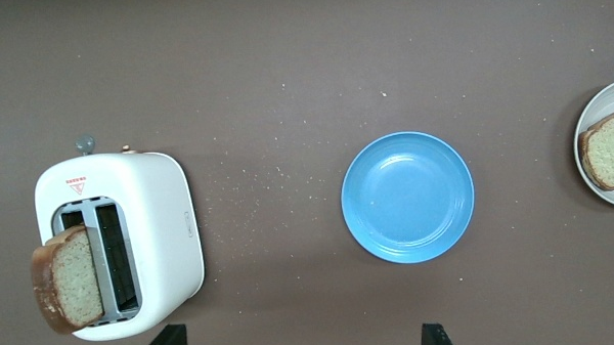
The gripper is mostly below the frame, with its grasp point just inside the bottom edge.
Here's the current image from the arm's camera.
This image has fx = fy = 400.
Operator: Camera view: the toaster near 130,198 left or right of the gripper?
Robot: left
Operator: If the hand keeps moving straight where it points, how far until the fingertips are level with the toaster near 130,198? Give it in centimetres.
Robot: 29.7 centimetres
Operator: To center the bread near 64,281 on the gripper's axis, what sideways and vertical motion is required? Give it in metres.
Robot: left by 0.271 metres, down by 0.063 metres
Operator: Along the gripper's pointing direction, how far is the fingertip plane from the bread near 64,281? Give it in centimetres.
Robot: 24.5 centimetres
